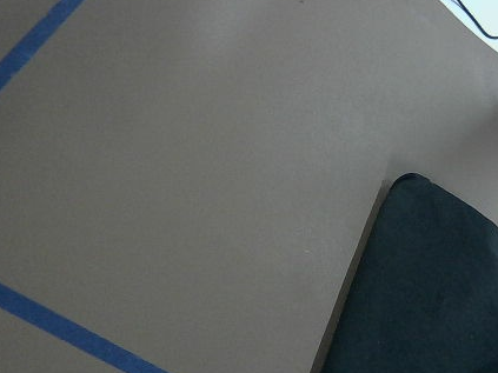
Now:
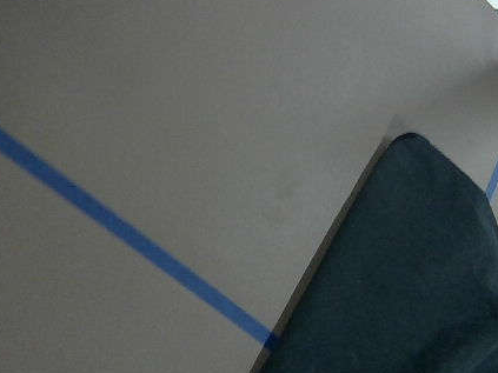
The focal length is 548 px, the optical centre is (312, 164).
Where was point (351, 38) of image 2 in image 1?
[350, 112]
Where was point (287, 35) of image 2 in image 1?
[285, 124]
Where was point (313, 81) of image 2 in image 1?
[317, 166]
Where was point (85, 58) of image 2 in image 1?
[82, 193]
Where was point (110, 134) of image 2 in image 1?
[115, 267]
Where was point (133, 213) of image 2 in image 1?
[148, 344]
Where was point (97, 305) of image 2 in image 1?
out of view
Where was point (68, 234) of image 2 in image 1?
out of view
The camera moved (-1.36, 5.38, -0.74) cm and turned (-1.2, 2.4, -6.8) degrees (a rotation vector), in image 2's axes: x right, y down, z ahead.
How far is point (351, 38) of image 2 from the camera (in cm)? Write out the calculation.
Same point in image 1: (350, 112)
Lens distortion: small
With the camera's turn undone = (350, 112) rotated by (1.2, -2.4, 6.8) degrees = (334, 104)
Disparity in y = 104 - 38 = 66 px
Pixels from centre = 104 - 164 = -60 px
Depth = (focal length * move down - pixels from centre * move ahead) / disparity = (548 * 5.38 - (-60) * (-0.74)) / 66 = (2948.24 - 44.4) / 66 = 2903.84 / 66 = 44.0 cm
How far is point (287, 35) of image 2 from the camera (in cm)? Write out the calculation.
Same point in image 1: (285, 124)
Lens distortion: small
With the camera's turn undone = (285, 124) rotated by (1.2, -2.4, 6.8) degrees = (268, 108)
Disparity in y = 108 - 35 = 73 px
Pixels from centre = 108 - 164 = -56 px
Depth = (focal length * move down - pixels from centre * move ahead) / disparity = (548 * 5.38 - (-56) * (-0.74)) / 73 = (2948.24 - 41.44) / 73 = 2906.8 / 73 = 39.8 cm
